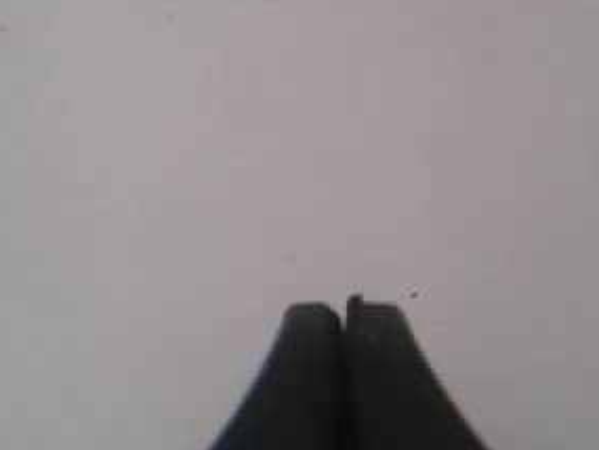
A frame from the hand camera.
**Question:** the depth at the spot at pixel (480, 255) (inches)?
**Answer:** Roughly 10.0 inches.

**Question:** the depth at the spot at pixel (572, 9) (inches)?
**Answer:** Roughly 12.2 inches.

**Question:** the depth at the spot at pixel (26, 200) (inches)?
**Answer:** Roughly 10.5 inches.

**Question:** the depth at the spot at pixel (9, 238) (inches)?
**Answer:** Roughly 10.2 inches.

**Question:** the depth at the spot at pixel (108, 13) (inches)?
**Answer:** Roughly 12.2 inches.

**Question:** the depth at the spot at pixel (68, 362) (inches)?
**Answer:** Roughly 9.4 inches.

